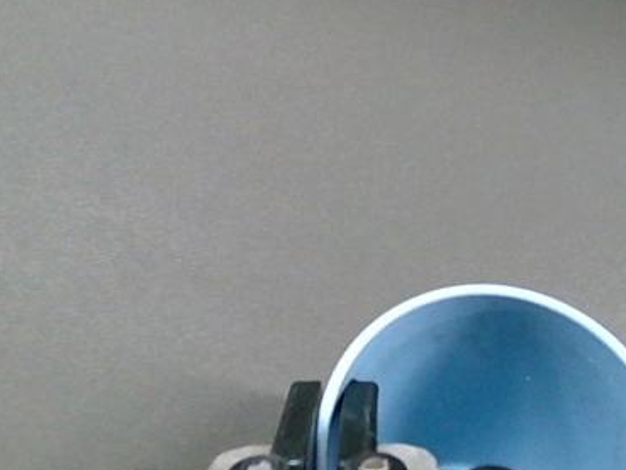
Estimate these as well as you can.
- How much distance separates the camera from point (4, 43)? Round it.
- 0.29 meters
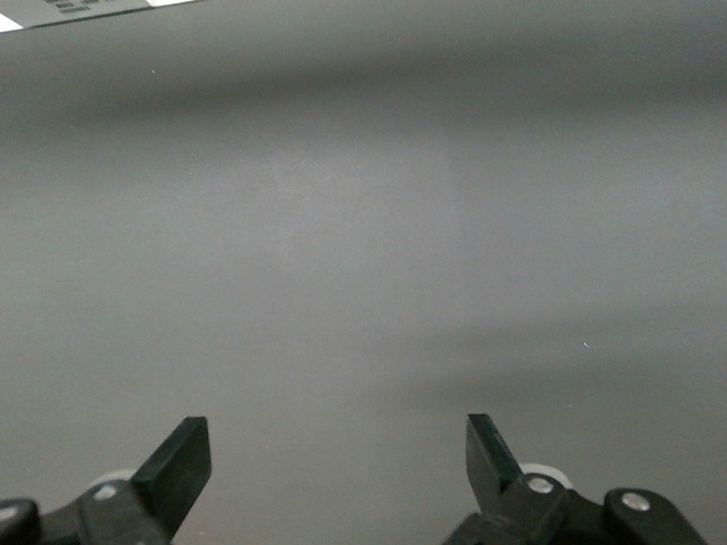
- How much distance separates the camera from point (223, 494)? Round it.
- 0.57 meters
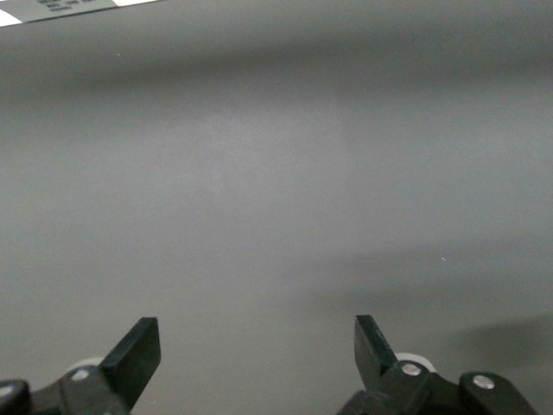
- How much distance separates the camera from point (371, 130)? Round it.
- 0.53 meters
